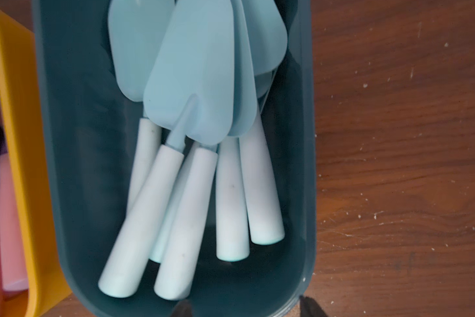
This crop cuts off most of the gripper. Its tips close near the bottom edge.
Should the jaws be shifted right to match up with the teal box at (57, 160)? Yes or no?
No.
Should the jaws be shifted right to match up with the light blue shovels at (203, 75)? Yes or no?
No.
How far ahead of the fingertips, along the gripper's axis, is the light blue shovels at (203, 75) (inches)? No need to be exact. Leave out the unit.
4
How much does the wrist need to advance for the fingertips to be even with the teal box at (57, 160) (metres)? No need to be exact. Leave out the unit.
0.07
